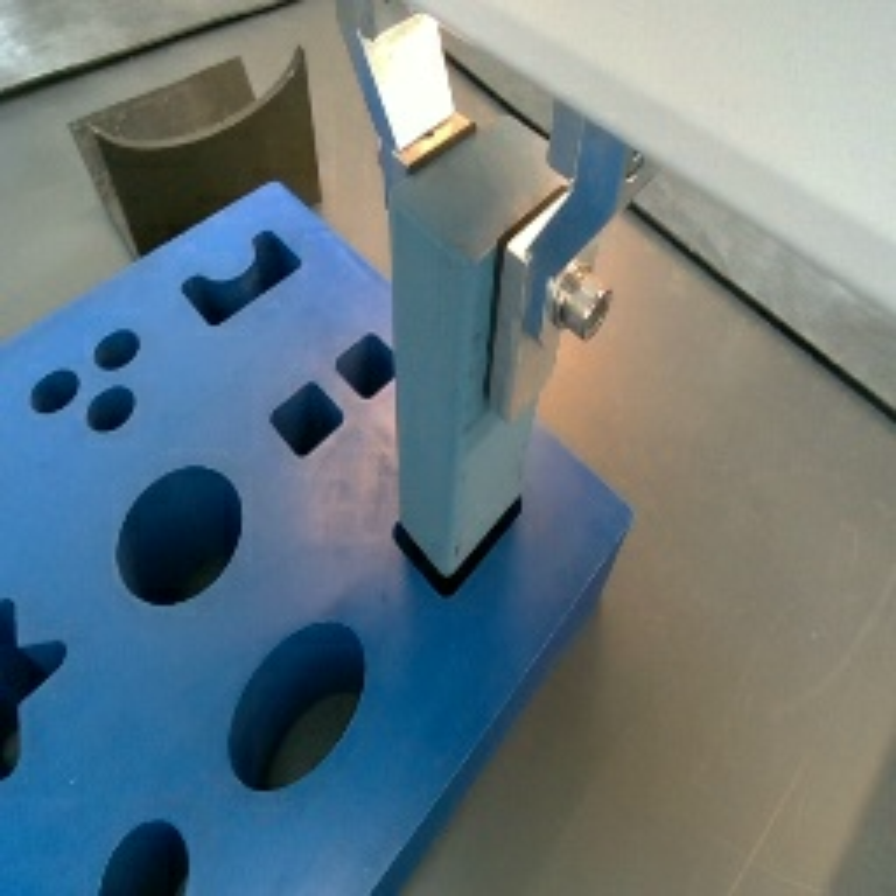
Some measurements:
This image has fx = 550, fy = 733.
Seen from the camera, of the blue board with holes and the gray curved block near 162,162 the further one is the gray curved block.
